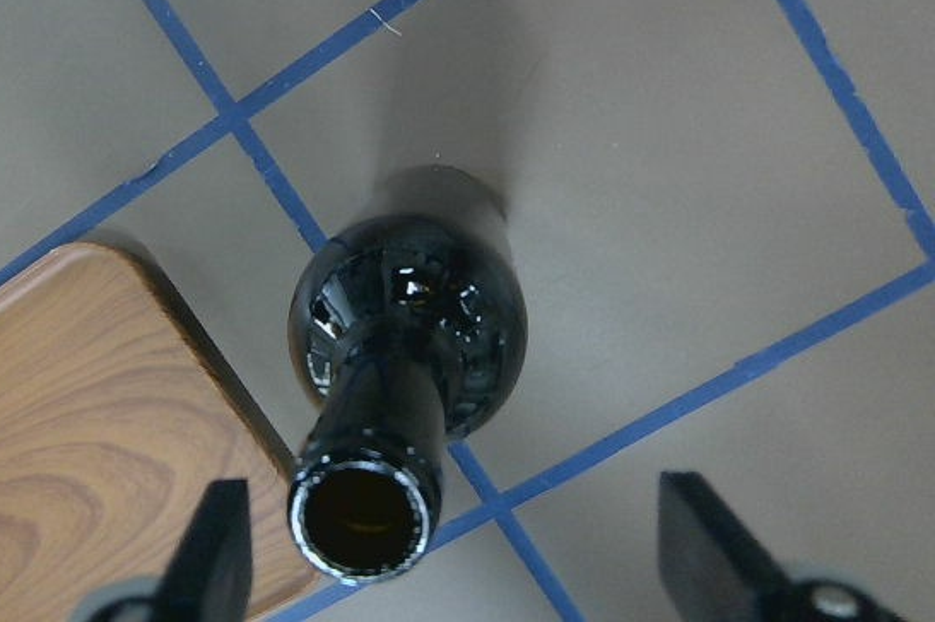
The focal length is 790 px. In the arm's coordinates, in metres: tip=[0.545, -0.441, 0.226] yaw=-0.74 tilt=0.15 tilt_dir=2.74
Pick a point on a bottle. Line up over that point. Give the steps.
Bottle: at (409, 327)
Going straight down, the gripper lands at: (464, 411)
Gap right in the image ≈ -0.014 m
Gap up in the image ≈ 0.024 m
Image right, in the arm's axes = (cos(yaw), sin(yaw)) = (cos(-0.74), sin(-0.74)) = (0.738, -0.674)
Image up, in the arm's axes = (-sin(yaw), cos(yaw)) = (0.674, 0.738)
Move = gap right × image right + gap up × image up = -0.014 × (0.738, -0.674) + 0.024 × (0.674, 0.738) = (0.006, 0.027) m
Goal = tip + move = (0.545, -0.441) + (0.006, 0.027) = (0.551, -0.414) m
Length of the move = √(0.006² + 0.027²) = 0.028 m
Already lined up (within 0.02 m)? 0.028 ≥ 0.02, so no
